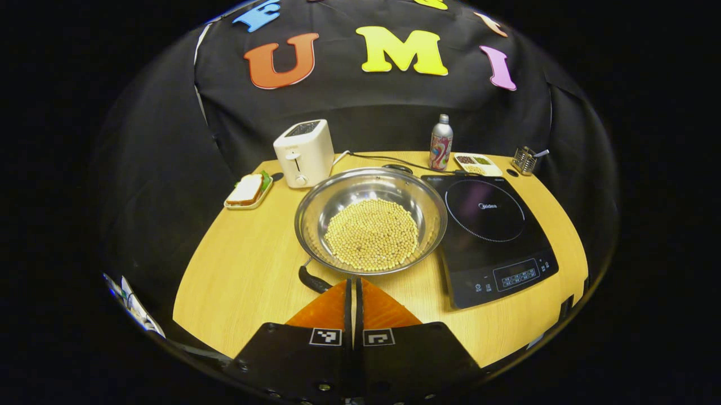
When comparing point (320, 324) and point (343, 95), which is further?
point (343, 95)

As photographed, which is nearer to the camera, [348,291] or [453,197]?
[348,291]

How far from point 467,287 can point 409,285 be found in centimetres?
9.2

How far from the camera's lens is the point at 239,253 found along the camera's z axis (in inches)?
12.47

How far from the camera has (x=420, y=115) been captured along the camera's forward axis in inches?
23.70

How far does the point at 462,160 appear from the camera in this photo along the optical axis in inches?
19.68

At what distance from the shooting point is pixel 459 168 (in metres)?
0.493

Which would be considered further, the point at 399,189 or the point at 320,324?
the point at 399,189

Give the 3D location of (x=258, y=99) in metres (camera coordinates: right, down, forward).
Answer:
(-0.404, -0.483, 0.514)

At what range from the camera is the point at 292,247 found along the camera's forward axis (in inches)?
12.96

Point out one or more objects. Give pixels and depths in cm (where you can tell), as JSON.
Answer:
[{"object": "steel pot", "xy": [372, 219], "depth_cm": 36.0}, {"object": "black induction cooktop", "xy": [489, 236], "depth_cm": 24.3}, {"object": "wire holder", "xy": [525, 160]}, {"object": "divided dish", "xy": [477, 164], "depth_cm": 46.8}, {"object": "white toaster", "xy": [305, 152], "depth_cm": 39.8}, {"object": "small plate", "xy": [258, 201], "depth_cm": 42.6}]

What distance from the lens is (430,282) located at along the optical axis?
0.246 meters

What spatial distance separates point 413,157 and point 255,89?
69.4cm

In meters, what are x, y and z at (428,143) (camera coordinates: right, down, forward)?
(0.292, -0.303, 0.680)

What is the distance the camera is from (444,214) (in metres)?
0.262

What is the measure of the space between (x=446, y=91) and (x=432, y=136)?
33.9 cm

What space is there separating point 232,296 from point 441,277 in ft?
1.240

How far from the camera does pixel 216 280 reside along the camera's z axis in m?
0.259
